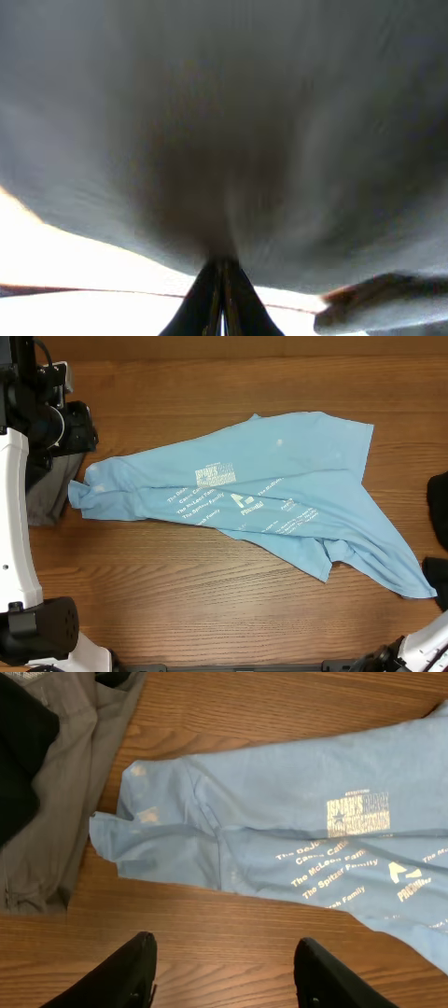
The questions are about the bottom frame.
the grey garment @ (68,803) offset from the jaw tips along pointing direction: 18.7 centimeters
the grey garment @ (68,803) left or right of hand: left
